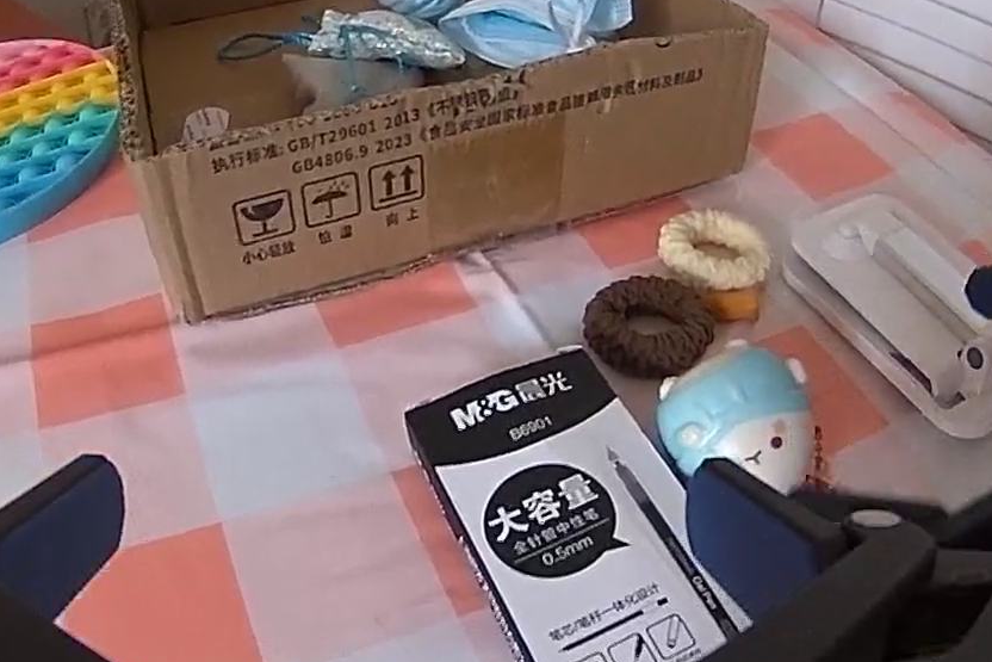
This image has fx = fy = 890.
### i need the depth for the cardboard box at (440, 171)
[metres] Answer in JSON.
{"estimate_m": 0.321}

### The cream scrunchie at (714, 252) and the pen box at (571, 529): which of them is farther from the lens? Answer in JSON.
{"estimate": "cream scrunchie"}

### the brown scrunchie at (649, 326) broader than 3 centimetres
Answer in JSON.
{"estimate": true}

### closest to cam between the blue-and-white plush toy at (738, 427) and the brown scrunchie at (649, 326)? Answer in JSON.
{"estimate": "blue-and-white plush toy"}

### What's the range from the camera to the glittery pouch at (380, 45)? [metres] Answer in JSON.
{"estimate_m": 0.404}

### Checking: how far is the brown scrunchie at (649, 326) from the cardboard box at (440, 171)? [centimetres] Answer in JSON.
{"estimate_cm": 9.5}

